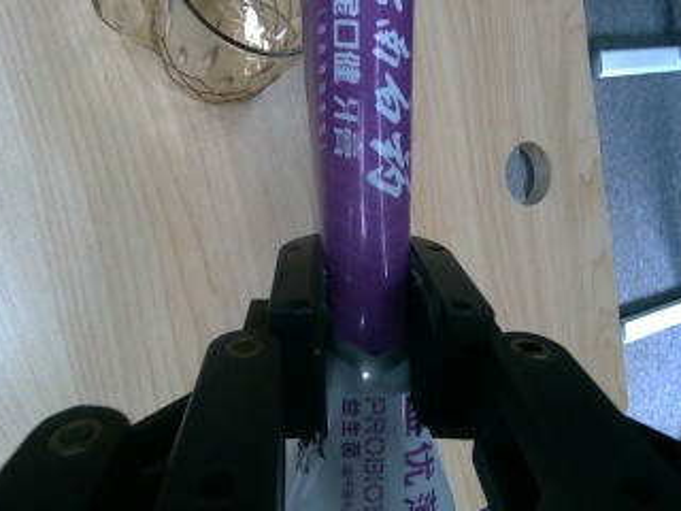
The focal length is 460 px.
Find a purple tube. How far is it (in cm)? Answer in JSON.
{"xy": [356, 28], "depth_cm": 7.8}
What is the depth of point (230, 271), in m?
0.278
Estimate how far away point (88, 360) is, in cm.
25.1
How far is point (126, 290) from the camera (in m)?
0.256
